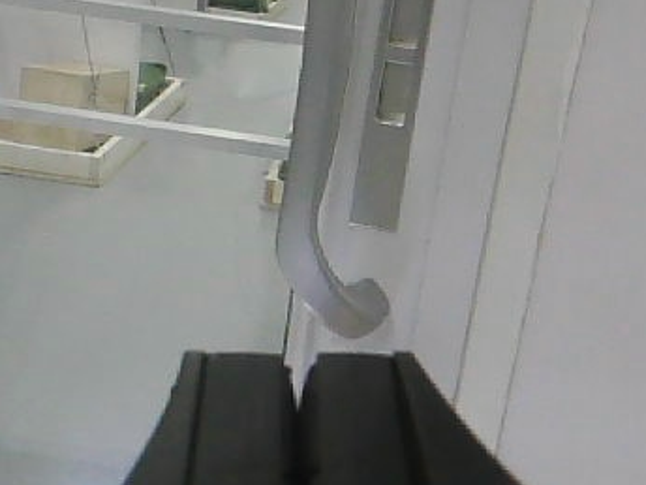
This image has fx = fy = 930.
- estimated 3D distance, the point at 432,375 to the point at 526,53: 0.207 meters
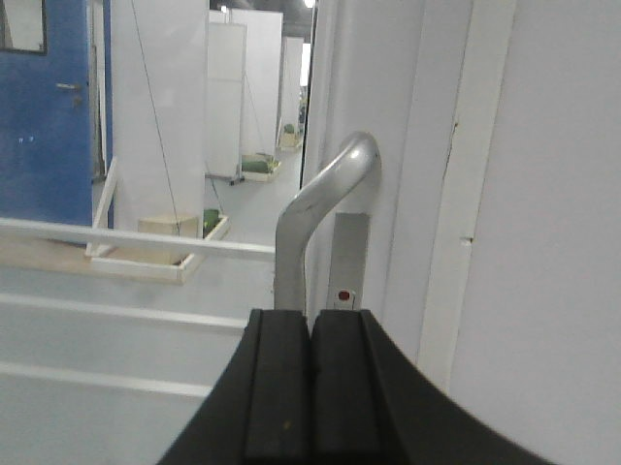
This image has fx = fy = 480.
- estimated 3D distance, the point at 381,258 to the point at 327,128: 0.111 meters
